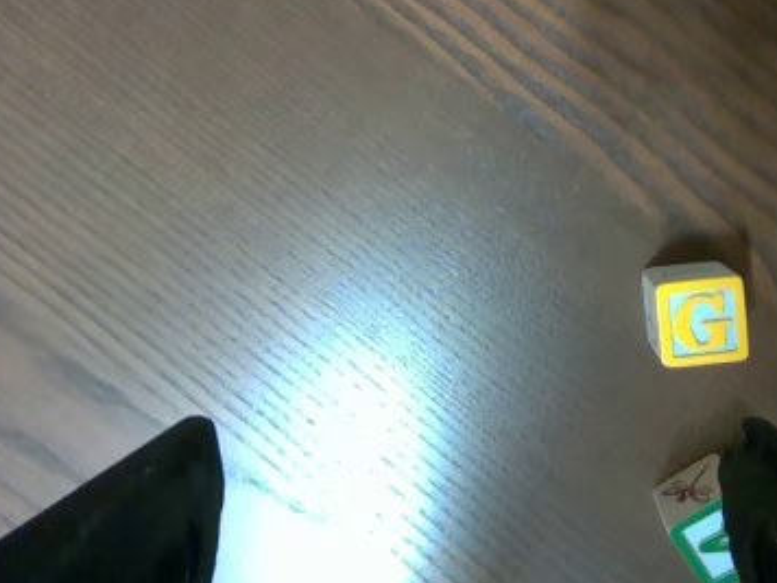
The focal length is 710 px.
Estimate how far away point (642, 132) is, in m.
0.270
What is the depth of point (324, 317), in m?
0.288
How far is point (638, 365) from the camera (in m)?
0.279
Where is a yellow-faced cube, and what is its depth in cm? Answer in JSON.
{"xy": [695, 295], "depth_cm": 24.5}
